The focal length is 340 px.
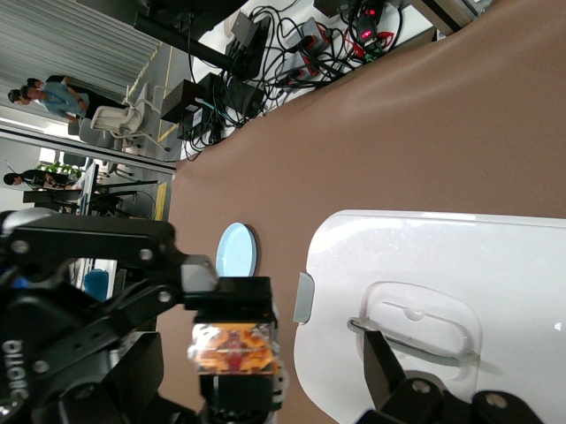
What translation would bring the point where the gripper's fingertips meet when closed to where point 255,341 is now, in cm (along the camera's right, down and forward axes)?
(-0.3, 0.0, -0.6)

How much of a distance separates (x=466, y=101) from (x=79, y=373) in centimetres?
52.0

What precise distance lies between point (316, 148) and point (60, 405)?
2.150 ft

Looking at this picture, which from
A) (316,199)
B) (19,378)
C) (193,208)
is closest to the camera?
(19,378)

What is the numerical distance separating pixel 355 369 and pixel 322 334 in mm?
57

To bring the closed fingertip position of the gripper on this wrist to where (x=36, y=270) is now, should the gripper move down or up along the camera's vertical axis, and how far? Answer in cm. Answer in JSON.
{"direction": "up", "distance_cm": 3.3}

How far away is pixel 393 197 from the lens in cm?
54.3

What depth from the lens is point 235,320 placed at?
0.162 meters

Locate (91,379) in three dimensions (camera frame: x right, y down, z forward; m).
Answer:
(-0.091, 0.078, 0.159)

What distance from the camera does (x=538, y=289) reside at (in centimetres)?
24.8

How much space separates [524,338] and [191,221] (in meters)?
1.077

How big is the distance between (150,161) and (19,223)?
1.353m

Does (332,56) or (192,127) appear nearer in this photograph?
(332,56)

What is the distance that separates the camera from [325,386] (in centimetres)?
39.5

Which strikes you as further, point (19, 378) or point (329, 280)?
point (329, 280)

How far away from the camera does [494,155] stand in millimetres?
431

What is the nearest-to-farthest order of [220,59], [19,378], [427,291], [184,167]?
[19,378], [427,291], [220,59], [184,167]

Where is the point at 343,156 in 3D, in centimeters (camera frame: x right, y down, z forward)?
(11.0, -10.7, 64.6)

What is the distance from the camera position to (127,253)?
0.535ft

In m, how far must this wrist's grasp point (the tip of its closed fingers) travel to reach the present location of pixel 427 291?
0.209

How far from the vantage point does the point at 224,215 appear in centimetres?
100.4

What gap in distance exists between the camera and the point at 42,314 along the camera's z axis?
0.155 metres

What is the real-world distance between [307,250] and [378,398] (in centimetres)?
56.5

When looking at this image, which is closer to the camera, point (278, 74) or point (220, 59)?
point (278, 74)

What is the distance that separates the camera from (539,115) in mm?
397

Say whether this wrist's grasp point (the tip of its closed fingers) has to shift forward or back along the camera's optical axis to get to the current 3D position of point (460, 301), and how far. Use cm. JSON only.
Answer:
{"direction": "forward", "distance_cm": 12.8}

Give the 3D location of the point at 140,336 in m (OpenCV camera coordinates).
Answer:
(-0.066, 0.056, 0.155)
